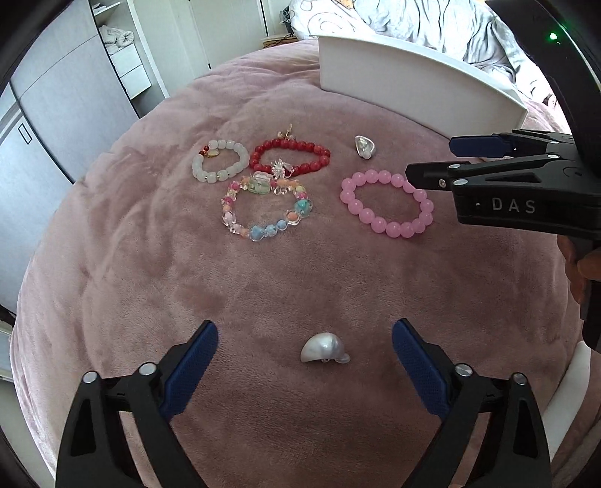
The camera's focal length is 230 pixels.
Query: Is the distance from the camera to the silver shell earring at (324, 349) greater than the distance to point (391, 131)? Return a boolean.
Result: false
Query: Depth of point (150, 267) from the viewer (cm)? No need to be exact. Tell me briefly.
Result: Looking through the camera, point (150, 267) is about 15 centimeters away.
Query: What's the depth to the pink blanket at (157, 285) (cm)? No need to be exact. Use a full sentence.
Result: From where the picture was taken, the pink blanket at (157, 285) is about 15 centimeters away.
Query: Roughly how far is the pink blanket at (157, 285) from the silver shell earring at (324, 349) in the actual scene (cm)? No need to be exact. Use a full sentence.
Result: A straight line from the pink blanket at (157, 285) to the silver shell earring at (324, 349) would be 13 centimeters long.
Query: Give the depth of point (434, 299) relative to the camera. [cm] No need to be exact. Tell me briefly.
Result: The camera sees point (434, 299) at a depth of 13 centimeters.
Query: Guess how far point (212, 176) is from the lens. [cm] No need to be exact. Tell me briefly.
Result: The camera sees point (212, 176) at a depth of 19 centimeters.
